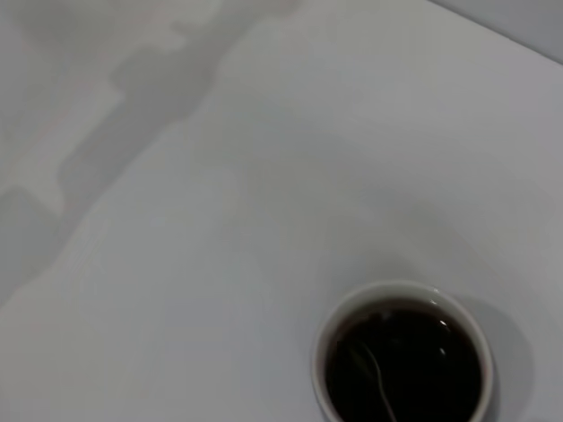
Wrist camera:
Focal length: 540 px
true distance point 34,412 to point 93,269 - 0.103 m
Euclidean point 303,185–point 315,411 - 0.156 m
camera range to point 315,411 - 0.321 m
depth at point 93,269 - 0.406 m
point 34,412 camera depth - 0.363 m
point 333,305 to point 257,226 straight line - 0.082 m
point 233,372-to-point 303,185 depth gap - 0.053 m
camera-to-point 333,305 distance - 0.348 m
